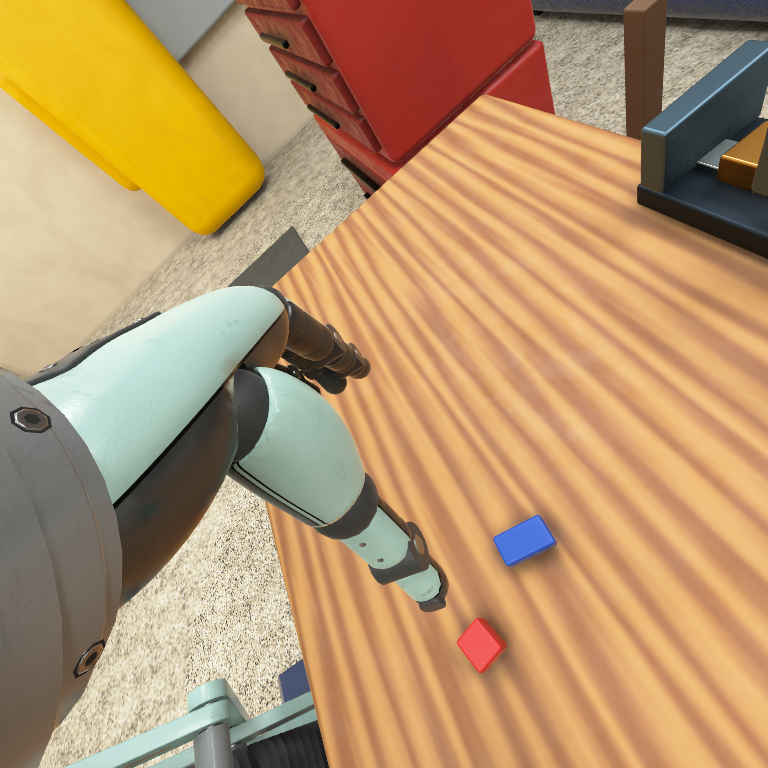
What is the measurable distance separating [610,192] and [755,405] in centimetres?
31.1

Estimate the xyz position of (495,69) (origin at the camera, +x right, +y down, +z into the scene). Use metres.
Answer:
(0.337, -0.951, 1.159)

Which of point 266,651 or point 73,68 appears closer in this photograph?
point 266,651

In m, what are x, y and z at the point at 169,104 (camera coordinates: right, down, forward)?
(-1.467, -1.912, 2.622)

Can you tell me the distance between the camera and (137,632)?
1769 millimetres

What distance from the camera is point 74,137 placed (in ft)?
9.05

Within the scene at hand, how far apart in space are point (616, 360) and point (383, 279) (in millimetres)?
375

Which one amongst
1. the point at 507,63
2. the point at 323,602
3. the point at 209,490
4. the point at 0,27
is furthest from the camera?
the point at 0,27

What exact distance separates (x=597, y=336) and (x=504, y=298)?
0.13 meters

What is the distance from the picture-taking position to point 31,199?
9.997ft

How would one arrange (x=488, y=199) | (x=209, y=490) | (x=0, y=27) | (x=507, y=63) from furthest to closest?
(x=0, y=27), (x=507, y=63), (x=488, y=199), (x=209, y=490)

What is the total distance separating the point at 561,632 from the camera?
32.3 centimetres

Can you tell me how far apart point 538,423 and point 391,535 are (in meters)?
0.33

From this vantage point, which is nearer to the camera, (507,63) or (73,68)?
(507,63)

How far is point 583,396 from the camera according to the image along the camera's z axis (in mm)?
397

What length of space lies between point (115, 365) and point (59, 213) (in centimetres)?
431.5

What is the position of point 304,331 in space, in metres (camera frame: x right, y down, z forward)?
(-0.031, -0.021, 0.150)

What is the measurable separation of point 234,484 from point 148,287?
279.1cm

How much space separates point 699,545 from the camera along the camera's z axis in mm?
303

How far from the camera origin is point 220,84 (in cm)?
305.4

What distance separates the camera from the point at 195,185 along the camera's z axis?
2991mm

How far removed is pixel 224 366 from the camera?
8.3 centimetres

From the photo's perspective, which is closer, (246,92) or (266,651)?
(266,651)
